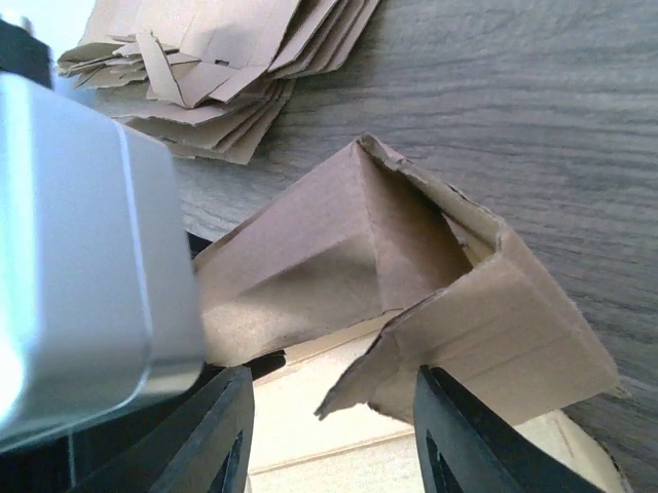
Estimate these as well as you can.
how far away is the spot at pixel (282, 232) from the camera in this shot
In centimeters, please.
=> 11 cm.
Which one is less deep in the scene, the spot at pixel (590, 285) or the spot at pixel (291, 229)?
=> The spot at pixel (291, 229).
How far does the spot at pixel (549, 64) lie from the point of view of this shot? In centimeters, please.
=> 19 cm.
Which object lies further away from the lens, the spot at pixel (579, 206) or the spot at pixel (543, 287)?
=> The spot at pixel (579, 206).
